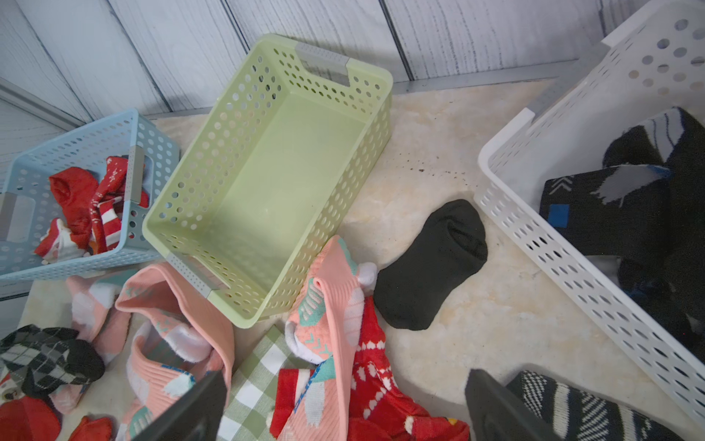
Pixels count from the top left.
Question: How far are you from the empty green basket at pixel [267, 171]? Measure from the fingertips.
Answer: It's 33.2 cm.

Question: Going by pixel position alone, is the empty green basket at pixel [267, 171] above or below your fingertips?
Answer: In the photo, the empty green basket at pixel [267, 171] is above the fingertips.

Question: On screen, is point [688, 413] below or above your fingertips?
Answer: In the picture, point [688, 413] is below the fingertips.

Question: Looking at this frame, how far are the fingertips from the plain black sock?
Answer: My estimate: 20.5 cm.

